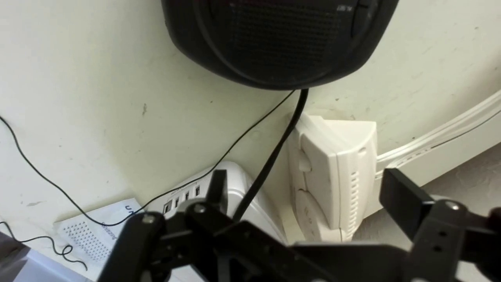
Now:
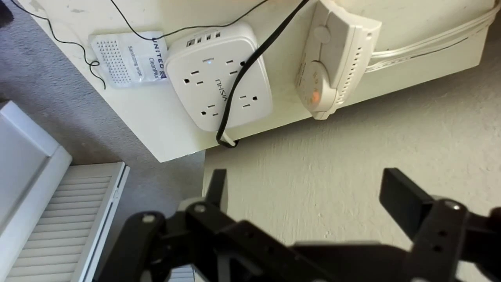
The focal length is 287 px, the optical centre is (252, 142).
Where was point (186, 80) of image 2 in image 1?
hidden
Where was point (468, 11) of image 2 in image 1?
[500, 72]
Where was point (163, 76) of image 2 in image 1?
hidden
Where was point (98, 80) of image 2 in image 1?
[76, 264]
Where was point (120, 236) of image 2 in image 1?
on the gripper
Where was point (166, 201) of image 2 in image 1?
out of view
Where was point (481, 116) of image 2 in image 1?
out of view
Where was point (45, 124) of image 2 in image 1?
hidden
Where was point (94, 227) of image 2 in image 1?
out of view
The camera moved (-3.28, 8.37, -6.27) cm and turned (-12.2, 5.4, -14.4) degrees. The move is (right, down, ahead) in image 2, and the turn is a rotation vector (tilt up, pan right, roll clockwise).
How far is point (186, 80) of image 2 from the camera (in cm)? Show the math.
Same point in image 1: hidden, so can't triangulate
Depth ≈ 30.7 cm
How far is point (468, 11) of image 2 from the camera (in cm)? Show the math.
Same point in image 1: (500, 72)
Lens distortion: small
With the camera's turn undone = (500, 72) rotated by (12.2, -5.4, 14.4) degrees = (484, 73)
Parallax in y = 73 - 11 = 62 px
Pixels from centre = 73 - 142 = -69 px
Depth = (focal length * move down - pixels from centre * move ahead) / parallax = (287 * 8.37 - (-69) * (-6.27)) / 62 = (2402.19 - 432.63) / 62 = 1969.56 / 62 = 31.8 cm
